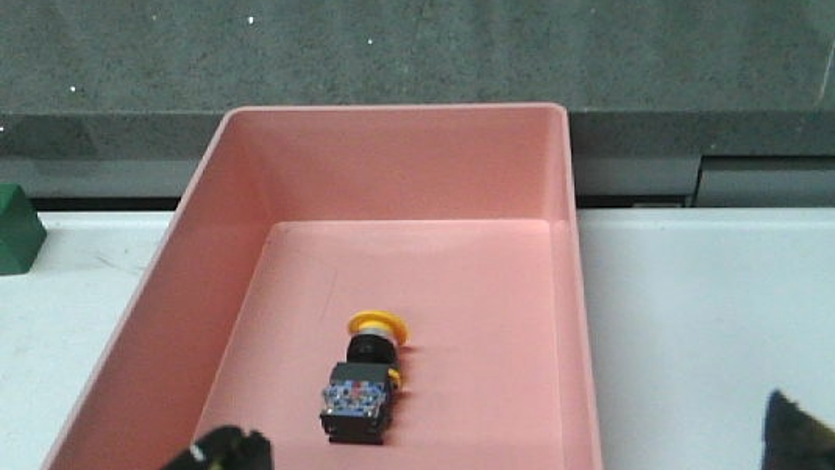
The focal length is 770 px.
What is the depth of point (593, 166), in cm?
58.9
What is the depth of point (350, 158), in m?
0.56
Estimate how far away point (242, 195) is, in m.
0.55
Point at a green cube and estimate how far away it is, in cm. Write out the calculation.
Position in the image: (22, 235)
Edges: (23, 192), (23, 272)
Apparent size = 272 - 192 = 80 px
Physical size ~ 5.9 cm
Depth = focal length * physical size / apparent size = 770 * 5.9 / 80 = 56.8 cm
